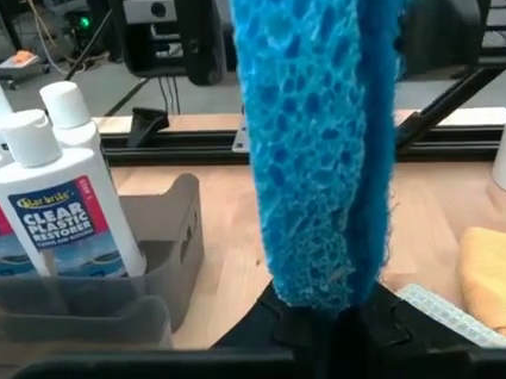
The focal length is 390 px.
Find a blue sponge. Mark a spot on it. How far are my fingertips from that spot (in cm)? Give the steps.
Where the fingertips would meet: at (312, 264), depth ≈ 11.0 cm
Blue sponge: at (314, 24), depth ≈ 5.2 cm
Ahead = object depth - fingertip depth = 5.2 - 11.0 = -5.8 cm
Right of the fingertips ≈ -0.5 cm
Down from the fingertips ≈ -4.3 cm
Straight-line distance = √(ahead² + right² + down²) = √((-5.8)² + (-0.5)² + (-4.3)²) = 7.2 cm
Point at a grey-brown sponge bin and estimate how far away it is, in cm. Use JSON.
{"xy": [24, 310], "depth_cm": 28.8}
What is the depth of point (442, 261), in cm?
37.0
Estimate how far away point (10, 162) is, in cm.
26.8
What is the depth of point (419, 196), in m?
0.459
